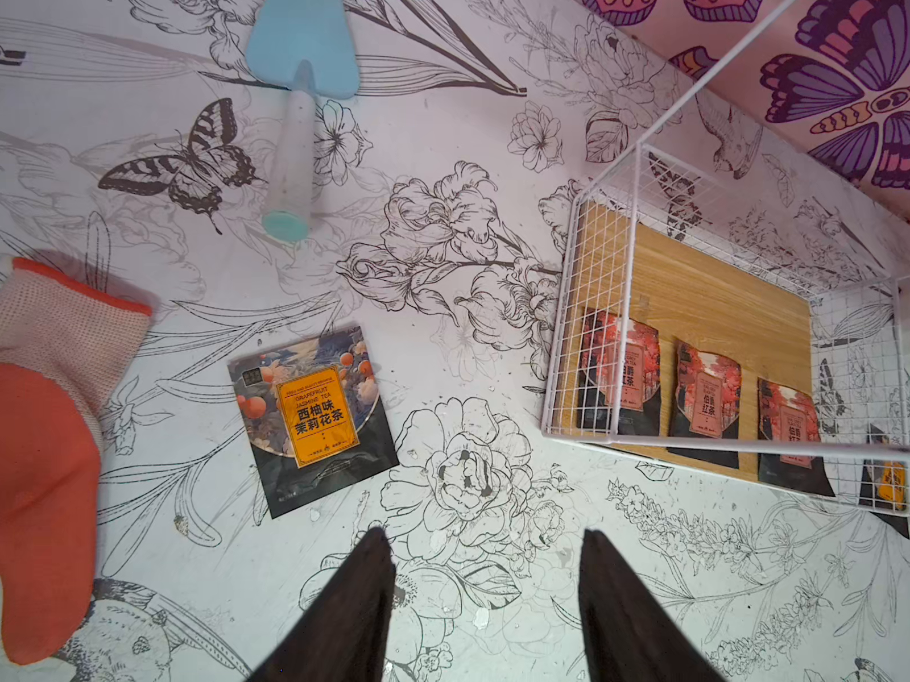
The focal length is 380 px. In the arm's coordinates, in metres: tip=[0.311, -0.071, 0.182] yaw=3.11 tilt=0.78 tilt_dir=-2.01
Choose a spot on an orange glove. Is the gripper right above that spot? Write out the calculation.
Orange glove: pixel (49, 346)
Going straight down, the gripper lands at: (393, 476)
Error right in the image ≈ -0.179 m
Error up in the image ≈ 0.067 m
Image right, in the arm's axes = (cos(yaw), sin(yaw)) = (cos(3.11), sin(3.11)) = (-1.000, 0.032)
Image up, in the arm's axes = (-sin(yaw), cos(yaw)) = (-0.032, -1.000)
Move = error right × image right + error up × image up = -0.179 × (-1.000, 0.032) + 0.067 × (-0.032, -1.000) = (0.177, -0.073) m
Goal = tip + move = (0.311, -0.071) + (0.177, -0.073) = (0.488, -0.144) m
Length of the move = √(0.177² + (-0.073)²) = 0.191 m
Lined up (within 0.02 m)? 0.191 ≥ 0.02, so no
